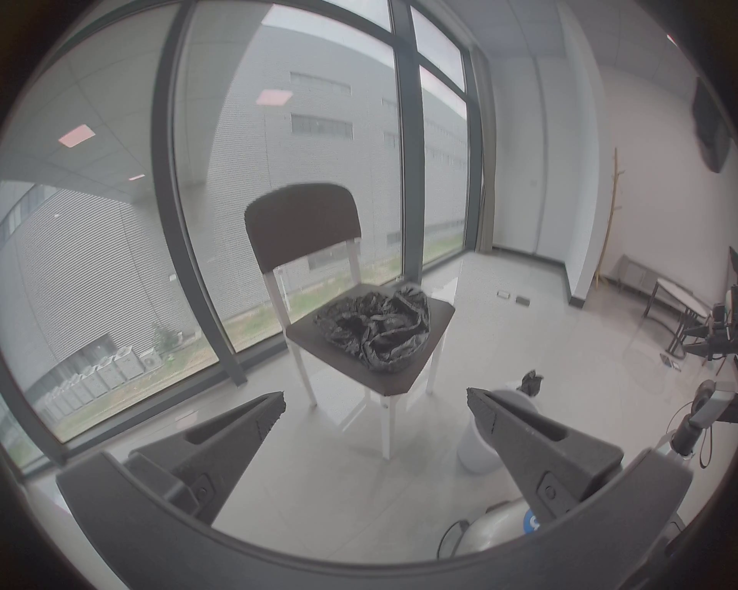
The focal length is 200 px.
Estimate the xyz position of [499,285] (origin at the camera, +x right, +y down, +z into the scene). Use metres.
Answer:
(1.216, -0.099, 1.645)

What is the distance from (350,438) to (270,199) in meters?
0.798

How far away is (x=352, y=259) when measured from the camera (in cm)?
74.9

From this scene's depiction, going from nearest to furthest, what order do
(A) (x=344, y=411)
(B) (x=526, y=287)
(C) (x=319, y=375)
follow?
(A) (x=344, y=411) < (C) (x=319, y=375) < (B) (x=526, y=287)

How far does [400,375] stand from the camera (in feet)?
1.178

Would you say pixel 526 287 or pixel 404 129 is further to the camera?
pixel 526 287

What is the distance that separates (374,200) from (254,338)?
3.791 ft

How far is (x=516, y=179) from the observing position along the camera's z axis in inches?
79.33

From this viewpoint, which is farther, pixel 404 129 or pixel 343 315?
pixel 404 129

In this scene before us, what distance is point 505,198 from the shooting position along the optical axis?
2.216 metres

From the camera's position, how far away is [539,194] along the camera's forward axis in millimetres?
1886

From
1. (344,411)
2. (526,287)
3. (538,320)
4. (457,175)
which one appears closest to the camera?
(344,411)

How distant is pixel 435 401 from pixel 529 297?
1368mm

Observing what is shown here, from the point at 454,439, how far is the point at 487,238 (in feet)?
8.509

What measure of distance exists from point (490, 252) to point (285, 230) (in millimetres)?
2868

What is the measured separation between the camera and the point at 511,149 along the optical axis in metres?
1.873

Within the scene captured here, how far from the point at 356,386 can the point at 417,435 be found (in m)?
0.334

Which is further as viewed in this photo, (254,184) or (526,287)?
(526,287)

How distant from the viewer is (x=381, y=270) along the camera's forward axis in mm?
1564

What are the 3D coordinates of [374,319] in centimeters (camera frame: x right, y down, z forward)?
(1.5, 5.4, 45.0)

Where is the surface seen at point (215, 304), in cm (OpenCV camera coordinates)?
(-71.5, 4.0, 78.9)

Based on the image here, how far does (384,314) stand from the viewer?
0.470 m

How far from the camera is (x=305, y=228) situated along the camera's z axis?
518 mm
